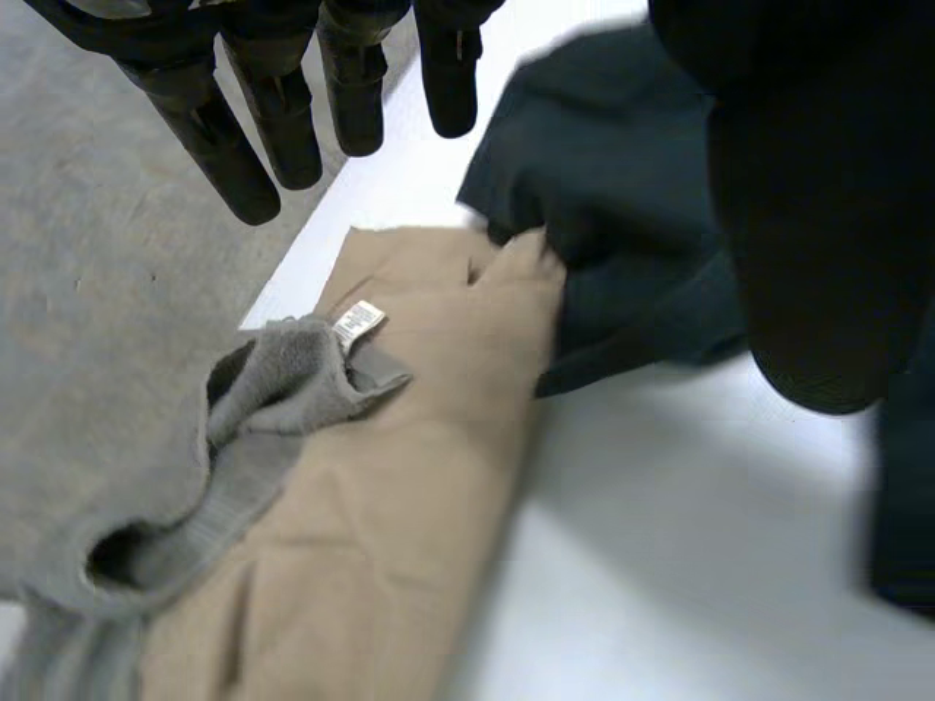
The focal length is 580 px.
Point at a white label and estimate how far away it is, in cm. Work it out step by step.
Position in the image: (361, 317)
Opposite edges: (339, 338), (376, 306)
Size in the image = sqrt((376 - 339)^2 + (338 - 306)^2) = 49 px
Physical size: about 3.2 cm
Distance = focal length * physical size / size in the image = 580 * 3.2 / 49 = 37.9 cm
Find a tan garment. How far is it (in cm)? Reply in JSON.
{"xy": [339, 602], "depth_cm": 27.2}
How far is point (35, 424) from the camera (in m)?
0.558
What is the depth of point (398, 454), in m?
0.281
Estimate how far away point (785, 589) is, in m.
0.189
